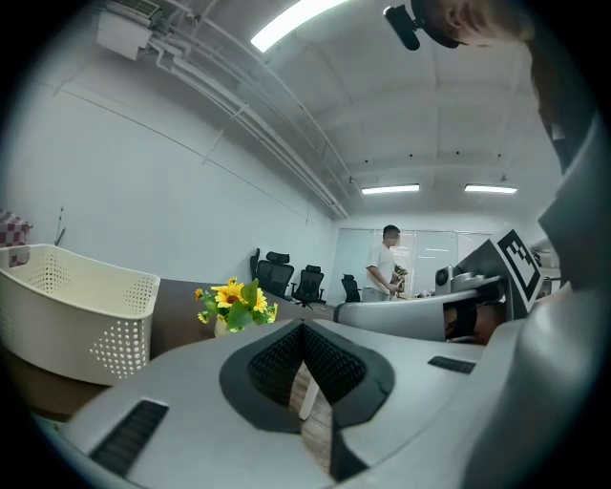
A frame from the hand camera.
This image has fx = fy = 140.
[request] At what distance from the camera does pixel column 327, row 257 appear? Answer in feet. Reply in plain English.
[reply] Maybe 12.8 ft.
[request] Of pixel column 301, row 121 and pixel column 268, row 127, which sits deeper in the scene? Reply in plain English.
[reply] Pixel column 301, row 121 is the farther one.
[request] Quick one: depth of pixel column 426, row 223? Answer in feet. Reply in plain English.
[reply] Roughly 9.5 ft from the viewpoint.
[request] Looking at this photo, what's the depth of pixel column 260, row 154? Answer in feet. Reply in plain English.
[reply] Approximately 7.0 ft.
[request] From the camera, how far is pixel column 386, row 134? Answer in feet. Reply in plain English.
[reply] The camera is 7.0 ft from pixel column 386, row 134.
[request] Please report the distance between the lens and pixel column 306, row 180. Answer in feet. Reply in plain English.
[reply] Somewhere near 8.7 ft.
